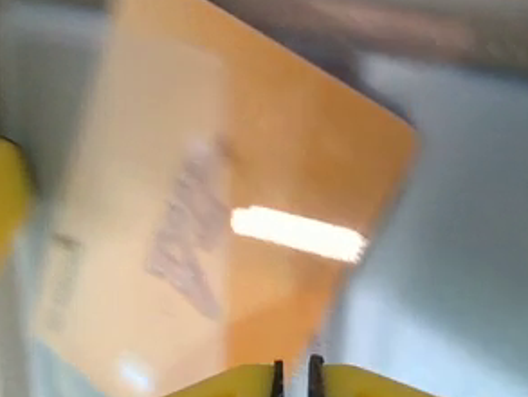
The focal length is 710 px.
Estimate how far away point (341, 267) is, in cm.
11.3
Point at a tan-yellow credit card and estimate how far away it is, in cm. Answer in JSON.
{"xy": [233, 175], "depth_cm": 11.8}
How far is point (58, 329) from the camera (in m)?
0.148
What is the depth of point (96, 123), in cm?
12.8
